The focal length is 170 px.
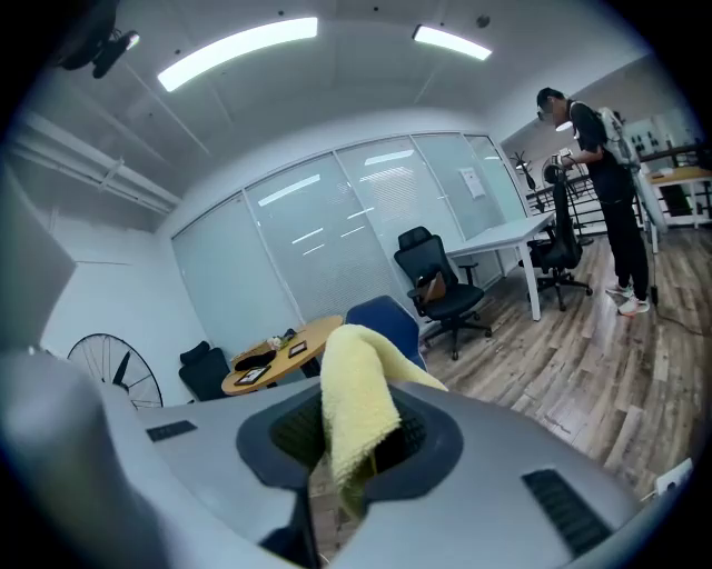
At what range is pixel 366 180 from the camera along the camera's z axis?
164.6 centimetres

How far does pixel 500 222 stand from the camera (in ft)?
6.559

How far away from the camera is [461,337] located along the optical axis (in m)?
1.419

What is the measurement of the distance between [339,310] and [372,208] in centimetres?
111.9

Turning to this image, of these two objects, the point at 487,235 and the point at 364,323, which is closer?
the point at 364,323

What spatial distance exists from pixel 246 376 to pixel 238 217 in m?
1.522

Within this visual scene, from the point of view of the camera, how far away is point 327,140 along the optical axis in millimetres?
1560

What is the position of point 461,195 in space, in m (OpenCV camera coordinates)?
(1.394, -1.261, 1.858)

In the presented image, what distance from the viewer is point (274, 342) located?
1.073 meters

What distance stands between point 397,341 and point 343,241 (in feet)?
3.728

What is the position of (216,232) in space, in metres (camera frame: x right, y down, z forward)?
(-1.461, -0.593, 1.410)

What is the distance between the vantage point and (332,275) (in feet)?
5.362

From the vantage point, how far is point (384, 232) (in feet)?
5.574

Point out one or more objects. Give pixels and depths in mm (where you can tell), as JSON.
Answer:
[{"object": "person", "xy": [605, 195]}, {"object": "yellow cloth", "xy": [356, 411]}, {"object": "blue chair", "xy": [389, 322], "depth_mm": 878}]

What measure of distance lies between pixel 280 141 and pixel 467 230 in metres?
2.526

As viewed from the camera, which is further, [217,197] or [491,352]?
[217,197]

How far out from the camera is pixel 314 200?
157.0 centimetres
